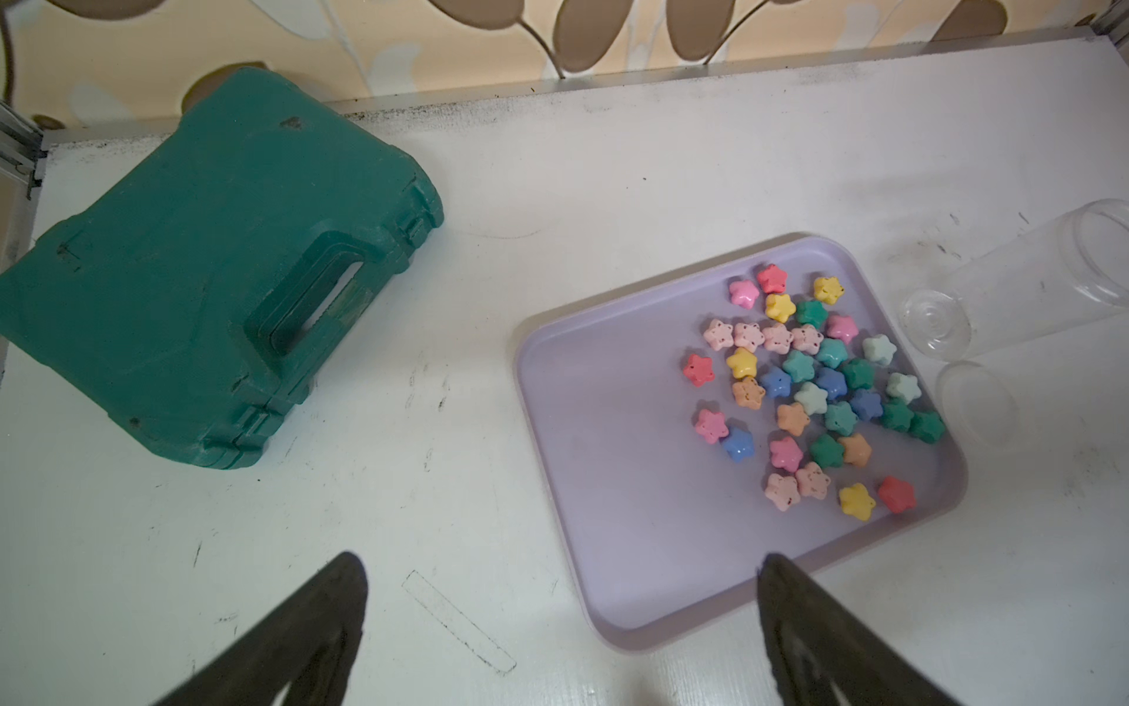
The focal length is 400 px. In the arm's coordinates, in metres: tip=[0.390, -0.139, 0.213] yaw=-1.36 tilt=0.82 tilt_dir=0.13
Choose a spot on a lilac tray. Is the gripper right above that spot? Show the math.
Lilac tray: pixel (672, 525)
Spot straight below the gripper: (541, 529)
Gap right in the image ≈ 0.094 m
Gap up in the image ≈ 0.001 m
Image right, in the arm's axes = (cos(yaw), sin(yaw)) = (cos(-1.36), sin(-1.36)) = (0.209, -0.978)
Image up, in the arm's axes = (-sin(yaw), cos(yaw)) = (0.978, 0.209)
Move = gap right × image right + gap up × image up = 0.094 × (0.209, -0.978) + 0.001 × (0.978, 0.209) = (0.021, -0.092) m
Goal = tip + move = (0.390, -0.139) + (0.021, -0.092) = (0.411, -0.231) m
Distance to move = √(0.021² + (-0.092)²) = 0.094 m
Lined up (within 0.02 m)? 0.094 ≥ 0.02, so no
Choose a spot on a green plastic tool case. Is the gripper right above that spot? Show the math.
Green plastic tool case: pixel (162, 297)
Spot straight below the gripper: (541, 529)
Gap right in the image ≈ -0.248 m
Gap up in the image ≈ 0.133 m
Image right, in the arm's axes = (cos(yaw), sin(yaw)) = (cos(-1.36), sin(-1.36)) = (0.209, -0.978)
Image up, in the arm's axes = (-sin(yaw), cos(yaw)) = (0.978, 0.209)
Move = gap right × image right + gap up × image up = -0.248 × (0.209, -0.978) + 0.133 × (0.978, 0.209) = (0.078, 0.270) m
Goal = tip + move = (0.390, -0.139) + (0.078, 0.270) = (0.468, 0.131) m
Distance to move = √(0.078² + 0.270²) = 0.281 m
Lined up (within 0.02 m)? 0.281 ≥ 0.02, so no
